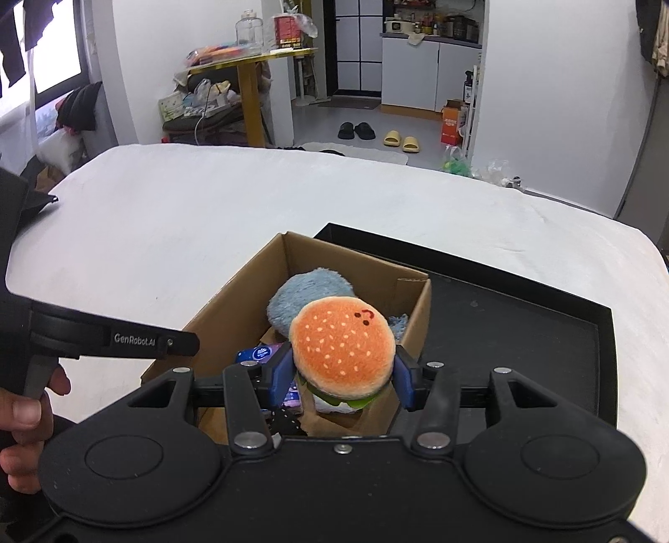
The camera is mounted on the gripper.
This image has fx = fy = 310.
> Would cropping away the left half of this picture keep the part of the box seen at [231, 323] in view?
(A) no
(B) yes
(A) no
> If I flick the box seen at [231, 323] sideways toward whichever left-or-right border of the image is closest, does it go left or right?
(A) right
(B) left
(B) left
